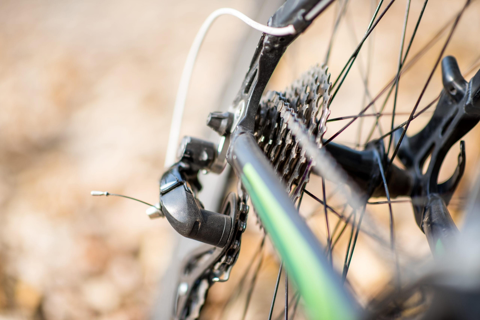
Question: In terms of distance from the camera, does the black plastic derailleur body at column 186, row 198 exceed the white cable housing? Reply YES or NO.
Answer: NO

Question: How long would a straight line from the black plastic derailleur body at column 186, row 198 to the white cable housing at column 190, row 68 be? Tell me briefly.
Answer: Around 5.6 inches, point to point.

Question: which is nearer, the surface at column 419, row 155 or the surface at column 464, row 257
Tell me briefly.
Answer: The surface at column 464, row 257 sits closer.

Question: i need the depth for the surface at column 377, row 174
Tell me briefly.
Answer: About 13.5 inches from the camera.

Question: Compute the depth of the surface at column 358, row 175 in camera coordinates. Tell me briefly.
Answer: Looks like 13.5 inches.

